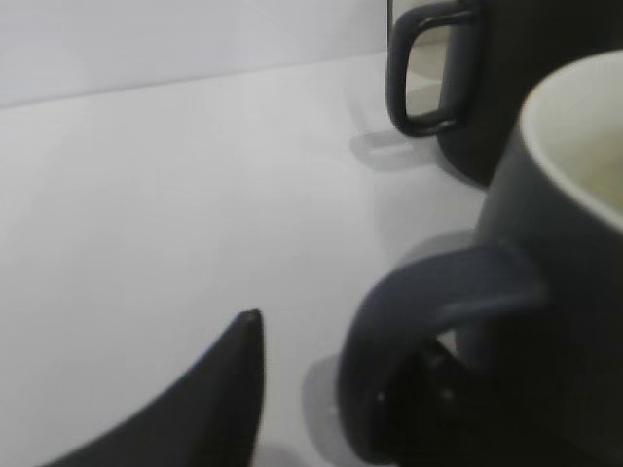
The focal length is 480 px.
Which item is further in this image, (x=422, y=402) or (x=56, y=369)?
(x=56, y=369)

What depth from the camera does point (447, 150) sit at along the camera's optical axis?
22.2 cm

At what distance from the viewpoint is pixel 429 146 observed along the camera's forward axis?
242 millimetres

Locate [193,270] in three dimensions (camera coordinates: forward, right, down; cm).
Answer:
(19.1, -4.7, 2.1)

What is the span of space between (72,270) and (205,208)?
61 mm

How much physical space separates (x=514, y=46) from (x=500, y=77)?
1.2cm

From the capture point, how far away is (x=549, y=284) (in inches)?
3.43

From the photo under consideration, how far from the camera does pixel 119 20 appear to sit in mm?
315

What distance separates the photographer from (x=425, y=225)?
197 millimetres

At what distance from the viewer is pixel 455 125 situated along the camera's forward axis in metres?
0.21

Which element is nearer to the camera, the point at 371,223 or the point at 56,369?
the point at 56,369

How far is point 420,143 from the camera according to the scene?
0.25 metres

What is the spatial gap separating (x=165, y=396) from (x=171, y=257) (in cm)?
12.4

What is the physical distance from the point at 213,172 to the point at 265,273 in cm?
8.2

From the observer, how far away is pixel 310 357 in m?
0.15

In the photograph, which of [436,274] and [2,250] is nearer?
[436,274]

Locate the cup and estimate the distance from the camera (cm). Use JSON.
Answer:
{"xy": [554, 243], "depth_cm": 8.4}

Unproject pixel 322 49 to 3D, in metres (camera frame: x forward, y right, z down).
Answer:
(0.342, 0.008, -0.120)
